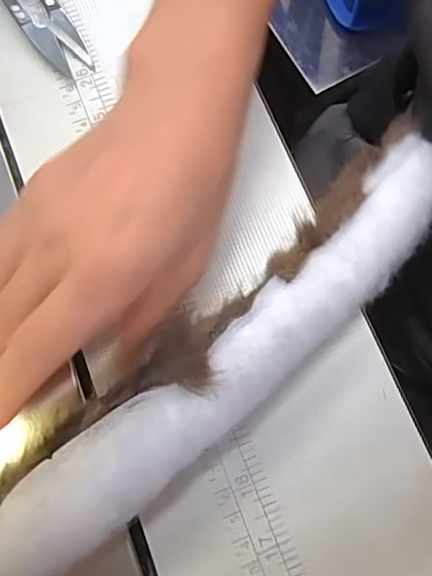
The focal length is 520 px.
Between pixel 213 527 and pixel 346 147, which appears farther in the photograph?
pixel 346 147

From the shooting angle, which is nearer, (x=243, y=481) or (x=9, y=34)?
(x=243, y=481)

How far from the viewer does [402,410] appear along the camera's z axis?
21.2 cm

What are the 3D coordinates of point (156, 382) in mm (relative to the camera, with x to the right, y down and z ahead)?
(-22, 36, 197)

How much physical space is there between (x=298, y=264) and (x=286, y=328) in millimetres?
27

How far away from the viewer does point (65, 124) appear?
0.252m

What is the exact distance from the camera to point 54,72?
25.8 centimetres

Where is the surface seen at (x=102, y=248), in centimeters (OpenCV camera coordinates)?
(-3.5, -1.2, 16.6)

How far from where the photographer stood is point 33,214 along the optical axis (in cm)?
18.6

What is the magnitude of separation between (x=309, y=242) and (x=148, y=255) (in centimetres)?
7.0

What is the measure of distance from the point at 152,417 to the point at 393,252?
0.114 m

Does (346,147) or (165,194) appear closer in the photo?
(165,194)

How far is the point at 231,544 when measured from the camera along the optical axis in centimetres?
20.5

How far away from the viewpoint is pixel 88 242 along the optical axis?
0.542 feet

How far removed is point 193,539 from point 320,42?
0.503 m

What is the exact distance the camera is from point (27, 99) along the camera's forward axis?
0.843 ft

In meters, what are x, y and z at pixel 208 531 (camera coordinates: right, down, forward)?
(-0.003, 0.097, 0.207)

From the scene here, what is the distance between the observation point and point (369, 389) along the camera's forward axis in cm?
21.5

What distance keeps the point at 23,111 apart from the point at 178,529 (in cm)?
20.3

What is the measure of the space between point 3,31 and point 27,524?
22.8cm

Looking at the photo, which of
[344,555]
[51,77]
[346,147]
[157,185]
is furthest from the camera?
[346,147]

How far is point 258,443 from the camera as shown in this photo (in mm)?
214

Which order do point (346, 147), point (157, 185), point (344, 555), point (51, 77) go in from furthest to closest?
point (346, 147), point (51, 77), point (344, 555), point (157, 185)
